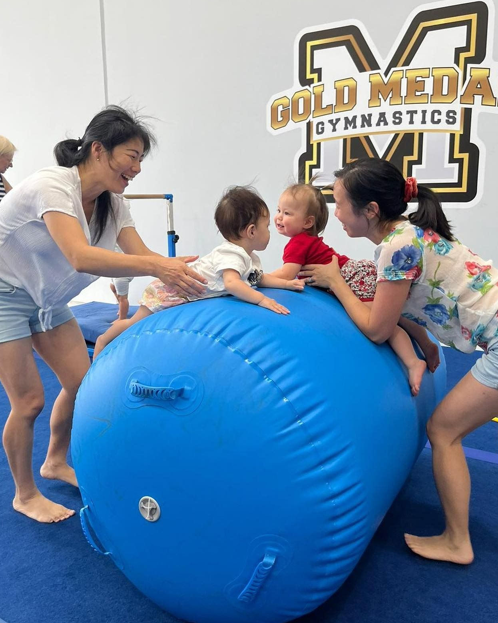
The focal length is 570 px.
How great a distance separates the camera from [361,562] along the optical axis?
1778 mm

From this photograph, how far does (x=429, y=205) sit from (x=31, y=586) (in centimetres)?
165

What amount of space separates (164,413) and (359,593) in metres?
0.85

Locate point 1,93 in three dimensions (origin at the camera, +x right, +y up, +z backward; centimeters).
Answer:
(-257, 226, -594)

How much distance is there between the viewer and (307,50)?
166 inches

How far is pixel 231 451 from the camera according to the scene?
1.23m

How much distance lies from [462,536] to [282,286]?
3.16ft

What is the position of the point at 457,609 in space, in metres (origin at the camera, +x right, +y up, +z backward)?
(0.58, -0.83, -1.57)

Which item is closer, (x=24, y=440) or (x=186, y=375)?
(x=186, y=375)

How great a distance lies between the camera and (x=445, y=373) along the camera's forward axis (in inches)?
94.2

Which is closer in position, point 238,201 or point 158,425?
point 158,425

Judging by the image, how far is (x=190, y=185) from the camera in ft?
16.4

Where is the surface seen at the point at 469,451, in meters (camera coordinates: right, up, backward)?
(0.99, -0.63, -2.52)

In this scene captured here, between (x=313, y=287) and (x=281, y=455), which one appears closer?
(x=281, y=455)

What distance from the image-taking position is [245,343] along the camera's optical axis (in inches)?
51.8

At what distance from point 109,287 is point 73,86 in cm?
195

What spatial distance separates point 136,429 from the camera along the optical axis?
1322 mm

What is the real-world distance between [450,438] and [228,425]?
82 cm

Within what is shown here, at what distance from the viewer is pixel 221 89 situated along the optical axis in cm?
464

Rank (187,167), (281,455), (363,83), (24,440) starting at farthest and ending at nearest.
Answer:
(187,167) → (363,83) → (24,440) → (281,455)

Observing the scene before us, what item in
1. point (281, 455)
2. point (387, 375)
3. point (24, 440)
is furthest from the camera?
point (24, 440)

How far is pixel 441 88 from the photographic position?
379 cm

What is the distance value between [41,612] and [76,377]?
0.79 m
